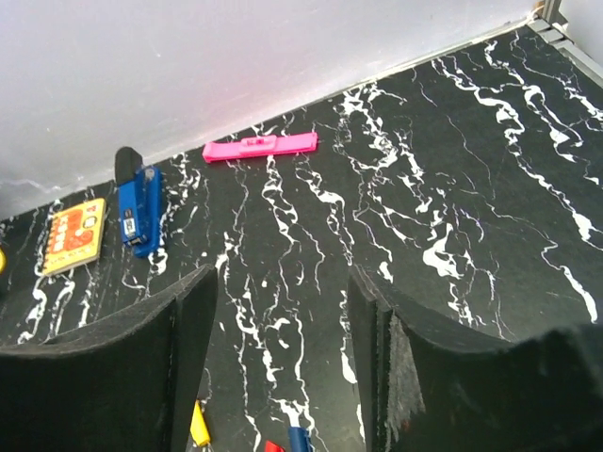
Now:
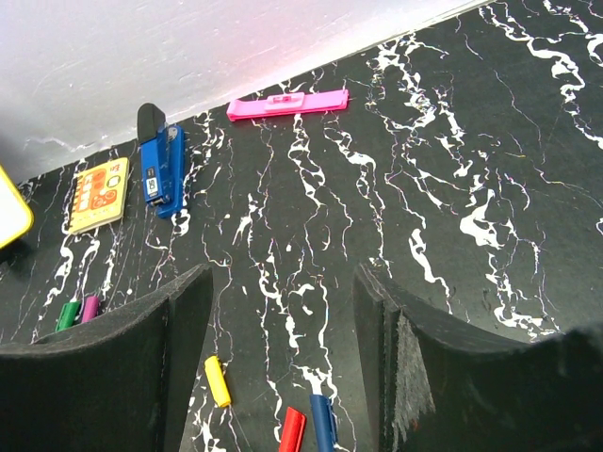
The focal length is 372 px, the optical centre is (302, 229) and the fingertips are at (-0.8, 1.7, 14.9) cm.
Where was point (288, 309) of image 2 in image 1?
[265, 343]
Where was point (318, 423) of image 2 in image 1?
out of view
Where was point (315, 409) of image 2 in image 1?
[293, 441]
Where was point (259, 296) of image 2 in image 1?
[236, 331]
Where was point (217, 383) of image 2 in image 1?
[196, 422]
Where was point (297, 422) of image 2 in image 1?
out of view
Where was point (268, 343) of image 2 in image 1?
[246, 378]
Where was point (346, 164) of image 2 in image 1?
[317, 202]
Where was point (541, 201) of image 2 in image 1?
[493, 233]
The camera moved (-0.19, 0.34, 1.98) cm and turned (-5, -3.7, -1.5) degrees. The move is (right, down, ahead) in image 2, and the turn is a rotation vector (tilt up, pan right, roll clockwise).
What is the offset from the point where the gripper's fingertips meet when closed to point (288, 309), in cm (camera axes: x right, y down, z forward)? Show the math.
In image 1: (265, 343)
Lens distortion: small
Corrected for the turn = (265, 343) rotated by (5, 3.7, 1.5) degrees = (287, 307)
Shift in y = 307 - 309 = -2 px, too small to triangulate
Depth by eye ~ 33.6 cm
Right of the camera = (x - centre x) * depth / focal length = (288 - 302) * 33.6 / 372 = -1.3 cm
Down from the camera = (y - centre y) * depth / focal length = (309 - 229) * 33.6 / 372 = 7.2 cm
Offset = (right, down, depth) - fingertips = (-1.3, 7.2, 33.6) - (-0.8, 1.7, 14.9) = (-0.5, 5.5, 18.7) cm
Would the fingertips close on that exact spot? no
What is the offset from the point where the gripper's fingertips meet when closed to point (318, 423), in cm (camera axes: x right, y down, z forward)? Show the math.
In image 1: out of view, so can't triangulate
Depth by eye ~ 27.3 cm
Right of the camera ~ 1.2 cm
Down from the camera ~ 14.4 cm
Offset = (right, down, depth) - fingertips = (1.2, 14.4, 27.3) - (-0.8, 1.7, 14.9) = (2.0, 12.7, 12.4) cm
Would the fingertips close on that exact spot? no
